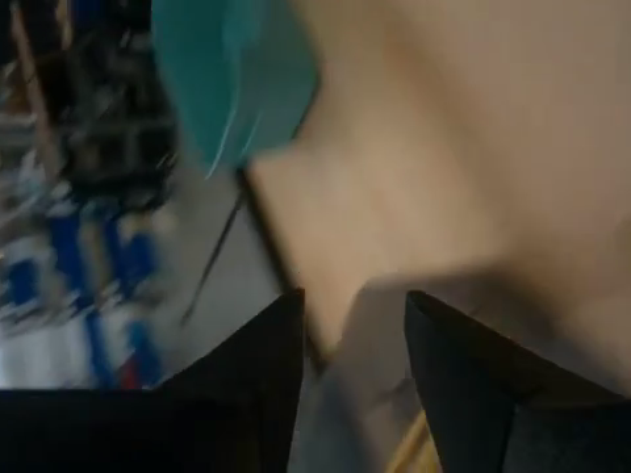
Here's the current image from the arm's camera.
What is the true 3D distance from point x=614, y=372 to point x=101, y=25?
around 140.0 inches
I'd like the distance from the camera to point x=614, y=372.
around 7.5 inches
What distance is point x=519, y=50 from the camera at?
around 8.1 inches
Work out how far point x=540, y=32 is from point x=266, y=117.
around 8.2 inches
Estimate the camera's range to point x=297, y=62.
around 13.0 inches
Camera distance of point x=331, y=61?
around 13.1 inches
Relative to the camera, is point x=266, y=117 nearer than point x=540, y=32? Return a boolean.
false
How long would a straight line from point x=519, y=50 to point x=297, y=62 be?
around 6.9 inches
